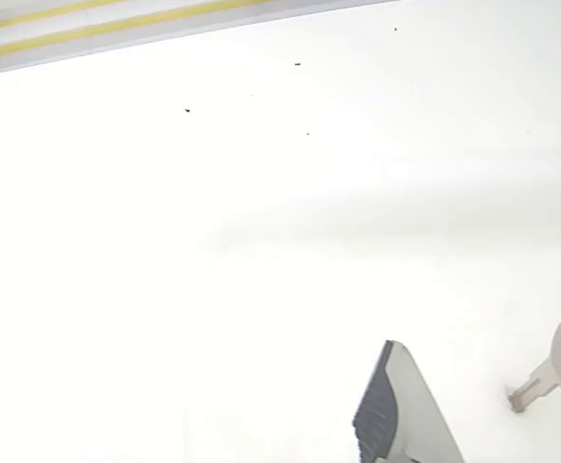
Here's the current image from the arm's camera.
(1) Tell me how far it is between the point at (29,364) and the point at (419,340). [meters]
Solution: 0.174 m
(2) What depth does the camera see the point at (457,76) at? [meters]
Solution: 0.387 m
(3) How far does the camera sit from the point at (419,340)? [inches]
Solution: 8.3 in
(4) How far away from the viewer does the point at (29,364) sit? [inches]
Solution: 7.3 in
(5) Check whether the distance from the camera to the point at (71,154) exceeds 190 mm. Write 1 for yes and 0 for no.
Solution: 1
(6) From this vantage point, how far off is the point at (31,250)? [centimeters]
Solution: 23.7 cm
